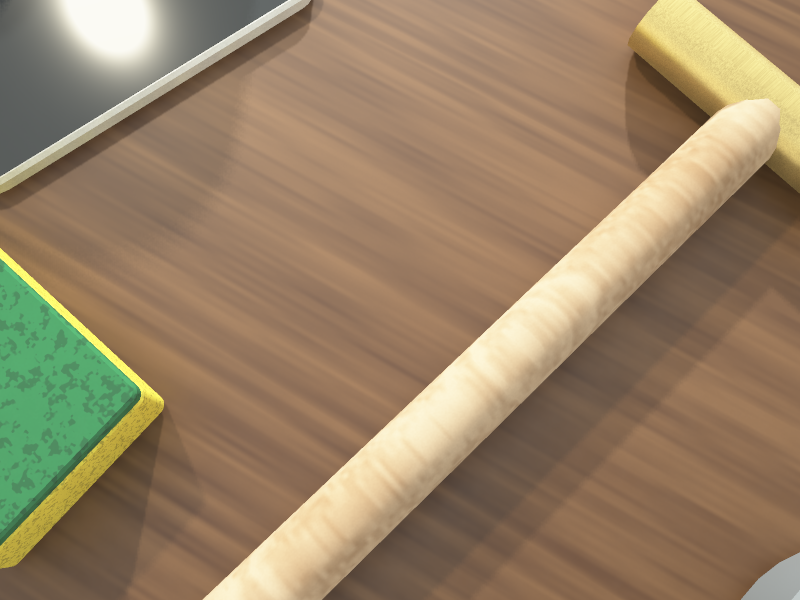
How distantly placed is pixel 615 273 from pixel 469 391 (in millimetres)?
62

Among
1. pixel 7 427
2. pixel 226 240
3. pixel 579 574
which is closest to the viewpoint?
pixel 7 427

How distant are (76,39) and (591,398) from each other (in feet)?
0.761

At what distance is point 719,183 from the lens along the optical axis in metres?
0.259

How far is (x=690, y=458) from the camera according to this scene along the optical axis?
0.846ft

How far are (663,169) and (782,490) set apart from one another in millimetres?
115

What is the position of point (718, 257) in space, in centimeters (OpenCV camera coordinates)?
(11.6, -1.5, 27.7)

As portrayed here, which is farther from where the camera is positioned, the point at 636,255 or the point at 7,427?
the point at 636,255

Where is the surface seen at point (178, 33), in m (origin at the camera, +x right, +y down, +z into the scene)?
(-0.084, -0.101, 0.290)

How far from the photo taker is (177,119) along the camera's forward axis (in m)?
0.290

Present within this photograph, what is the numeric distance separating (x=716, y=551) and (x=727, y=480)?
0.077 feet

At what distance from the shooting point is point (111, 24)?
0.954ft

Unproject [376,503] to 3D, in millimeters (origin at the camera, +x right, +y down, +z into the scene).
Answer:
(-7, 61, 229)

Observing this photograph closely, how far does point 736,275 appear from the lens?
27.5 centimetres

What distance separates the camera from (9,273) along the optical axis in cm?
24.0

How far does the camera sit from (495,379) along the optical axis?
0.783 feet

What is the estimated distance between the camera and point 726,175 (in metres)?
0.260

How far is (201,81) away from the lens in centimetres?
29.4

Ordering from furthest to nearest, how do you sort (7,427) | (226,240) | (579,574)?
(226,240)
(579,574)
(7,427)

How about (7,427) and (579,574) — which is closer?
(7,427)

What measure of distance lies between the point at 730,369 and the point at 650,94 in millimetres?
109

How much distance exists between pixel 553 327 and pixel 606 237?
0.121 feet

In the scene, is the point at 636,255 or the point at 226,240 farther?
the point at 226,240
